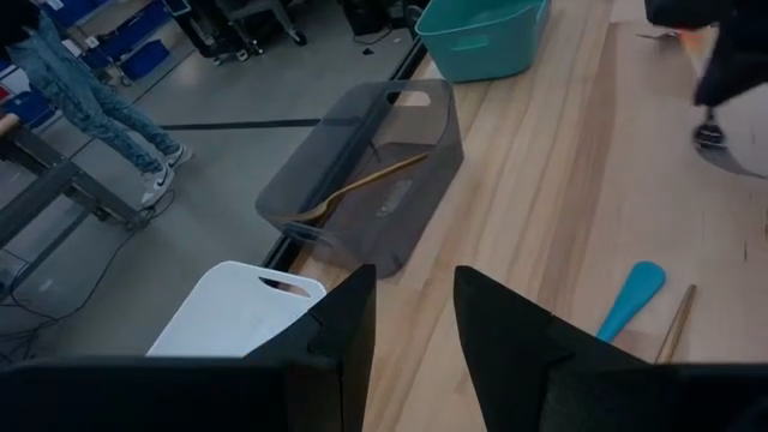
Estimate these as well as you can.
Prompt: Which way should the blue handle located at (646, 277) slide to reach the farther side edge of the photo, left or right?
Response: Left

Prompt: To get the blue handle closer to the gripper, should someone slide it left or right in the camera image?
Response: Left

